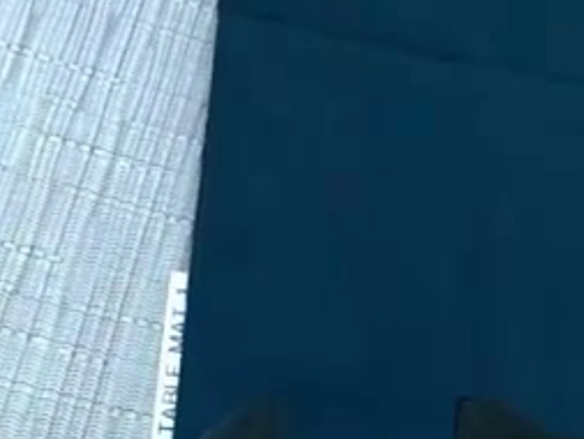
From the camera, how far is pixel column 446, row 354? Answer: I'd estimate 214 millimeters.
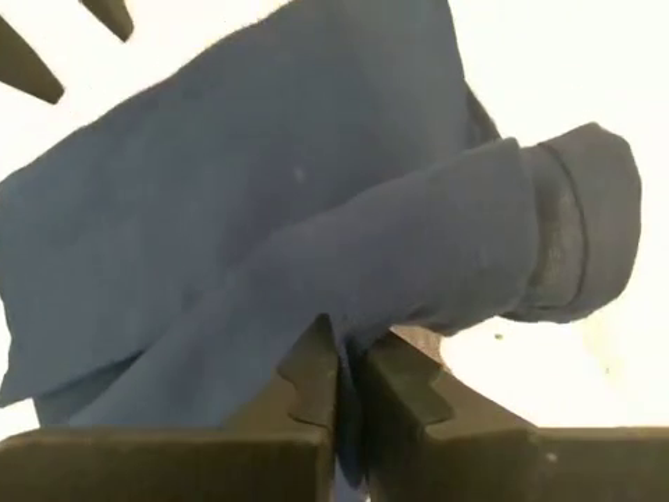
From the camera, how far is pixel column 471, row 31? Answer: I'd estimate 181 millimeters.
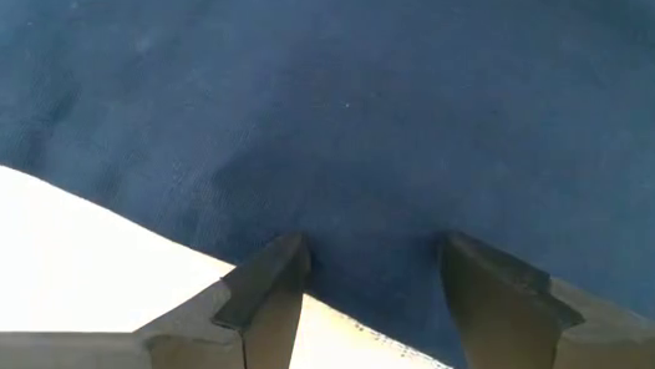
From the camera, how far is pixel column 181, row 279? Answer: I'd estimate 109 millimeters.
